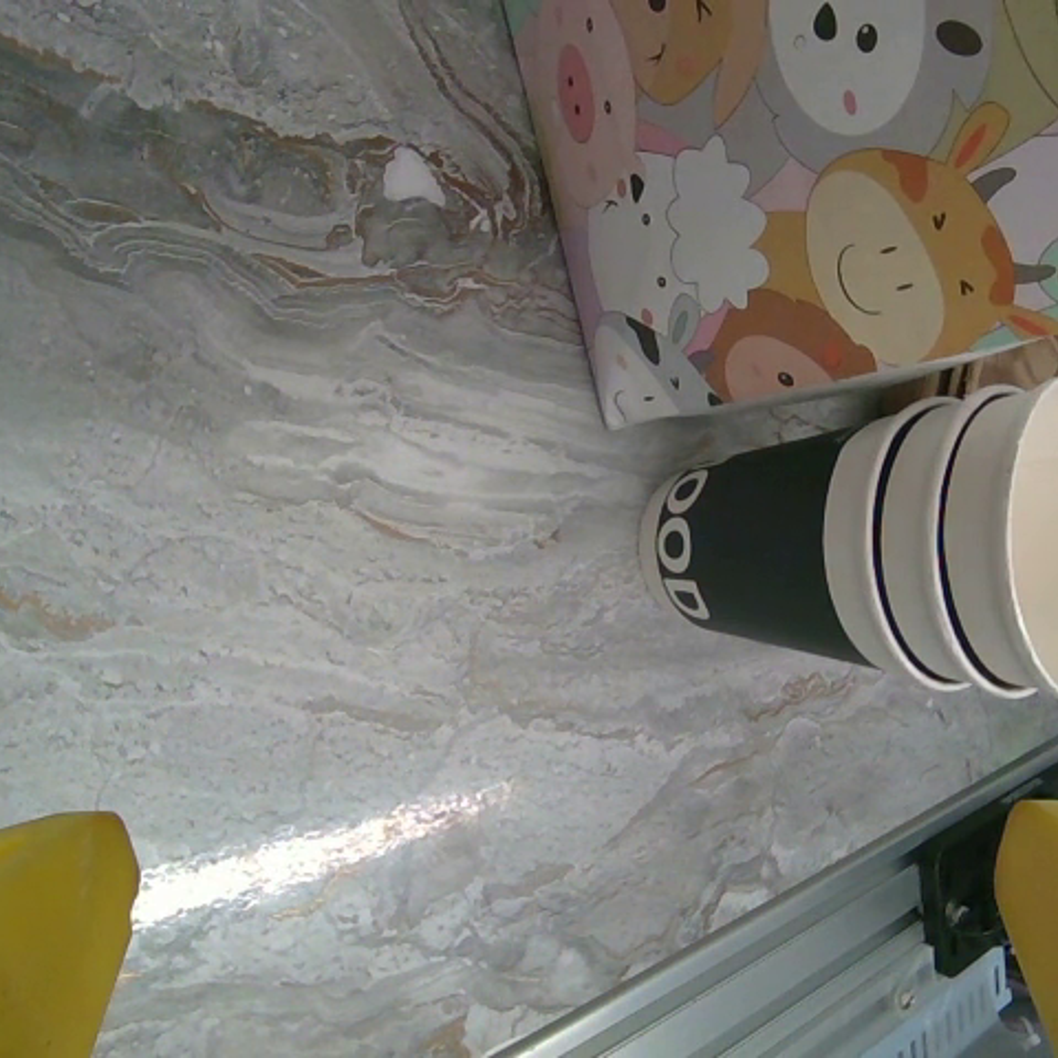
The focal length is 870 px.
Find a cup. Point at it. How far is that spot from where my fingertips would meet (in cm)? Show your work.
Where the fingertips would meet: at (560, 855), depth ≈ 9.3 cm
Cup: at (1050, 527), depth ≈ 24.3 cm
Ahead = object depth - fingertip depth = 24.3 - 9.3 = 15.0 cm
Right of the fingertips ≈ 14.1 cm
Down from the fingertips ≈ -3.6 cm
Total distance = √(ahead² + right² + down²) = √(15.0² + 14.1² + (-3.6)²) = 20.9 cm
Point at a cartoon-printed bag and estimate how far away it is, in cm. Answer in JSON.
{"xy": [814, 197], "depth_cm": 20.7}
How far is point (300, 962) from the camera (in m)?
0.25
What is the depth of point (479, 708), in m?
0.29
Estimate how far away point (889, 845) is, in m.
0.42
